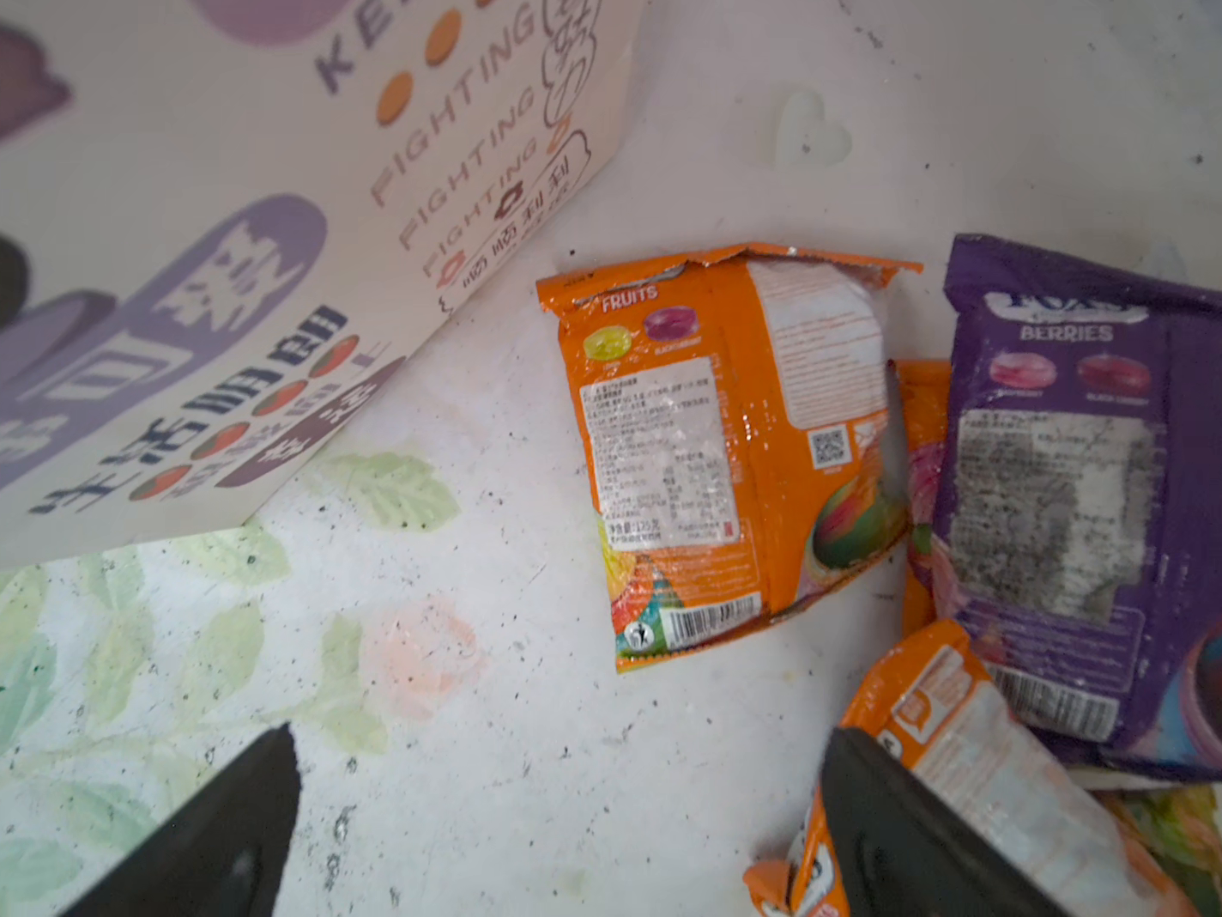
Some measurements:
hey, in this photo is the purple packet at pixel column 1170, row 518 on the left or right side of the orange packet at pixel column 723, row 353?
right
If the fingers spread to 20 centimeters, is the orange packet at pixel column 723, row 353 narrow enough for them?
yes
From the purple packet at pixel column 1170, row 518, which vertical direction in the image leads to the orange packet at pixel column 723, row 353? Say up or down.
up
